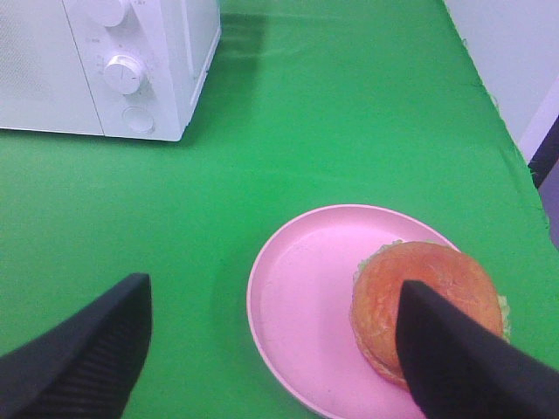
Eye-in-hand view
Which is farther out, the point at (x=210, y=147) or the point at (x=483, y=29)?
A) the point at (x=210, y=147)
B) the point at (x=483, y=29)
B
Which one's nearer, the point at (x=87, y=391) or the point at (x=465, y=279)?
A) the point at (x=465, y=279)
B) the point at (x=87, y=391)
B
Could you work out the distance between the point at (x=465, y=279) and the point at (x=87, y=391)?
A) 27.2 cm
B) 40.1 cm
A
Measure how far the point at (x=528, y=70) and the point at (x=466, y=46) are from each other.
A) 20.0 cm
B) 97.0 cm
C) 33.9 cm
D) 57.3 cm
A
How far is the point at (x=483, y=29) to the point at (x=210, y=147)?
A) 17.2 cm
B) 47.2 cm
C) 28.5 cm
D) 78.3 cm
B
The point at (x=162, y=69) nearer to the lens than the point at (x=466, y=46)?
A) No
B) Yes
B
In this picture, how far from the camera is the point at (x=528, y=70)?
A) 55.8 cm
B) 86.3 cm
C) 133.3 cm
A
